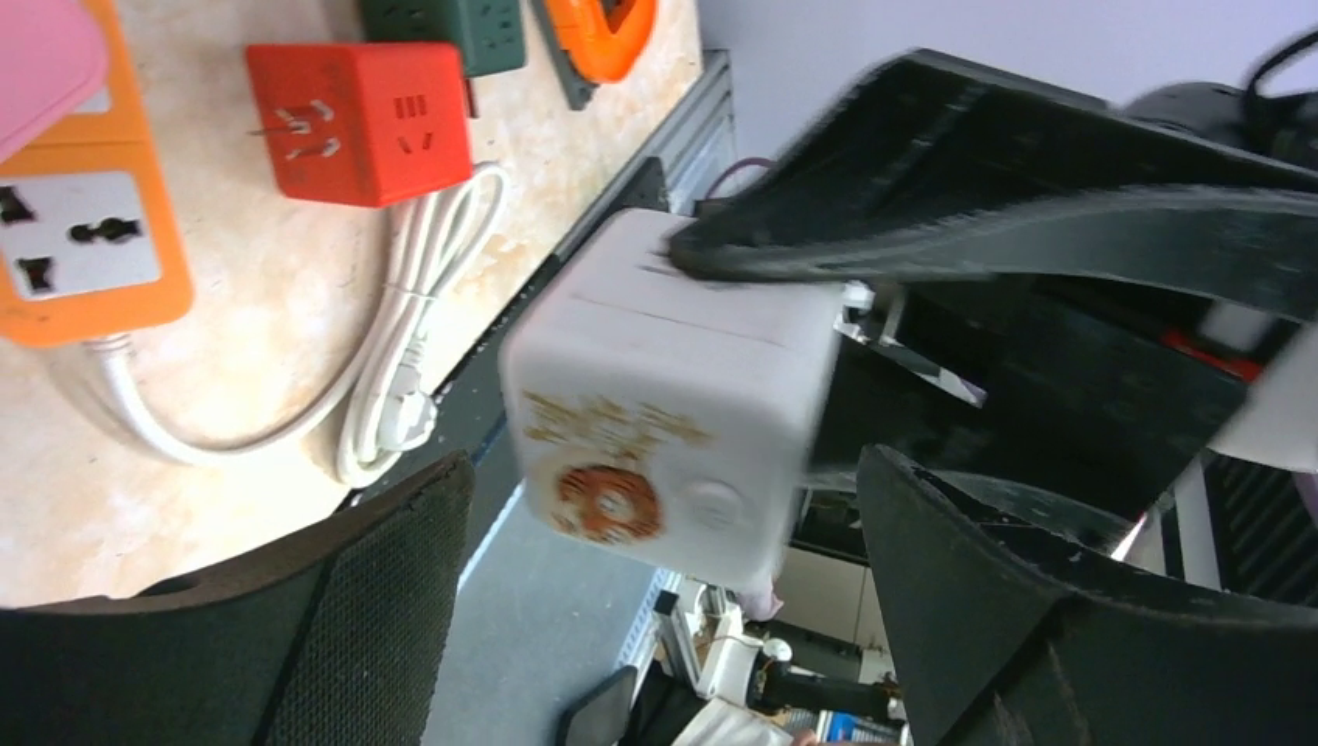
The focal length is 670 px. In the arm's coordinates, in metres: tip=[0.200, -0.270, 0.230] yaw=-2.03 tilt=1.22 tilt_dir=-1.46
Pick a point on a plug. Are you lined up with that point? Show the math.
Plug: at (359, 101)
Where the gripper would land, going straight down: (112, 346)
Error right in the image ≈ 0.080 m
Error up in the image ≈ 0.081 m
Image right, in the arm's axes = (cos(yaw), sin(yaw)) = (cos(-2.03), sin(-2.03)) = (-0.443, -0.896)
Image up, in the arm's axes = (-sin(yaw), cos(yaw)) = (0.896, -0.443)
Move = error right · image right + error up · image up = 0.080 · (-0.443, -0.896) + 0.081 · (0.896, -0.443) = (0.037, -0.108) m
Target = tip + move = (0.200, -0.270) + (0.037, -0.108) = (0.237, -0.378) m
Length of the move = √(0.037² + (-0.108)²) = 0.114 m
Lined up (within 0.02 m)? 0.114 ≥ 0.02, so no
